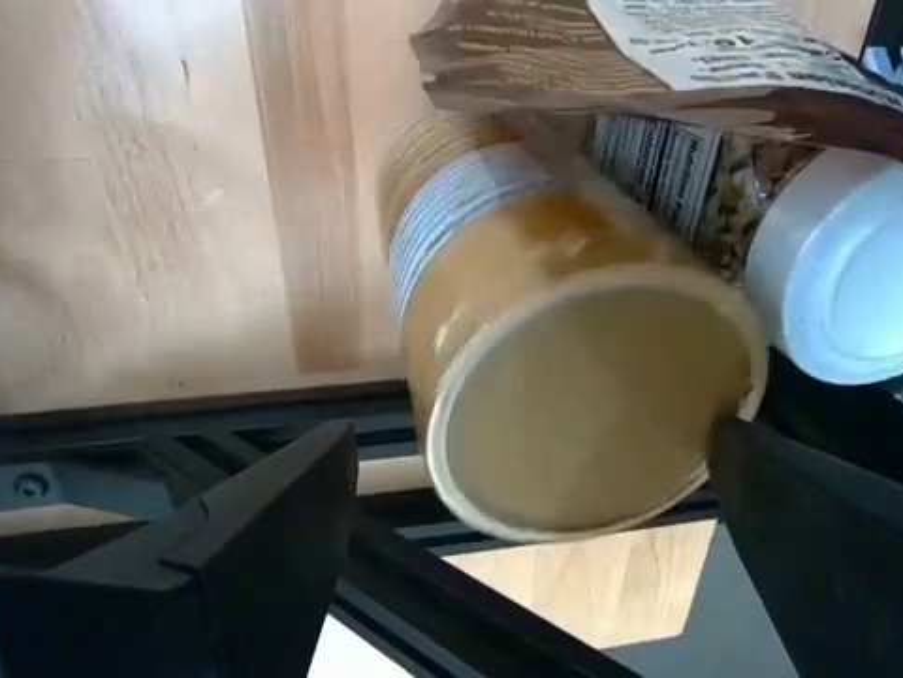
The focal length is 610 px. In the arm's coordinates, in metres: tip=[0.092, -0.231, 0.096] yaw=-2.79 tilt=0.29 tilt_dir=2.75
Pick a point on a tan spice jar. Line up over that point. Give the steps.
Tan spice jar: pixel (584, 345)
Going straight down, the gripper lands at: (525, 451)
Offset right in the image ≈ 0.005 m
Offset up in the image ≈ 0.026 m
Image right, in the arm's axes = (cos(yaw), sin(yaw)) = (cos(-2.79), sin(-2.79)) = (-0.939, -0.344)
Image up, in the arm's axes = (-sin(yaw), cos(yaw)) = (0.344, -0.939)
Move = offset right × image right + offset up × image up = 0.005 × (-0.939, -0.344) + 0.026 × (0.344, -0.939) = (0.004, -0.026) m
Goal = tip + move = (0.092, -0.231) + (0.004, -0.026) = (0.096, -0.257) m
Distance to move = √(0.004² + (-0.026)²) = 0.026 m
Lined up before moving (within 0.02 m)? 0.026 ≥ 0.02, so no
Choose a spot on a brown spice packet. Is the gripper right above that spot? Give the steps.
Brown spice packet: pixel (717, 64)
Going straight down, the gripper lands at: (525, 451)
Offset right in the image ≈ 0.026 m
Offset up in the image ≈ 0.063 m
Image right, in the arm's axes = (cos(yaw), sin(yaw)) = (cos(-2.79), sin(-2.79)) = (-0.939, -0.344)
Image up, in the arm's axes = (-sin(yaw), cos(yaw)) = (0.344, -0.939)
Move = offset right × image right + offset up × image up = 0.026 × (-0.939, -0.344) + 0.063 × (0.344, -0.939) = (-0.003, -0.068) m
Goal = tip + move = (0.092, -0.231) + (-0.003, -0.068) = (0.089, -0.299) m
Distance to move = √((-0.003)² + (-0.068)²) = 0.068 m
Lined up (within 0.02 m)? 0.068 ≥ 0.02, so no
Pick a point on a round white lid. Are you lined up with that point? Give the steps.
Round white lid: pixel (888, 243)
Going straight down, the gripper lands at: (525, 451)
Offset right in the image ≈ 0.057 m
Offset up in the image ≈ 0.037 m
Image right, in the arm's axes = (cos(yaw), sin(yaw)) = (cos(-2.79), sin(-2.79)) = (-0.939, -0.344)
Image up, in the arm's axes = (-sin(yaw), cos(yaw)) = (0.344, -0.939)
Move = offset right × image right + offset up × image up = 0.057 × (-0.939, -0.344) + 0.037 × (0.344, -0.939) = (-0.041, -0.054) m
Goal = tip + move = (0.092, -0.231) + (-0.041, -0.054) = (0.051, -0.285) m
Distance to move = √((-0.041)² + (-0.054)²) = 0.068 m
Lined up (within 0.02 m)? 0.068 ≥ 0.02, so no
